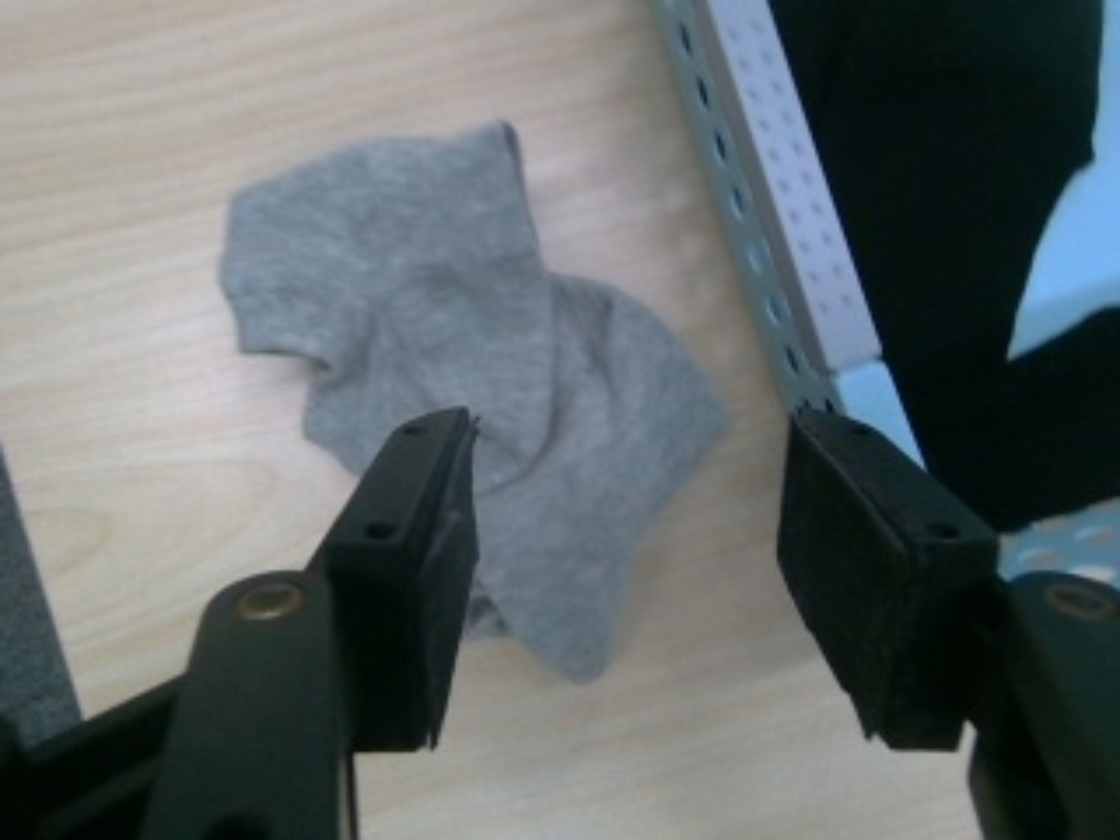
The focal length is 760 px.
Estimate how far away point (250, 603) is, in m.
0.069
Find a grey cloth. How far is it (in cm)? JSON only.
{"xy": [390, 281], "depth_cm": 19.8}
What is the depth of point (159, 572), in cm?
21.7
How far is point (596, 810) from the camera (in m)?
0.225
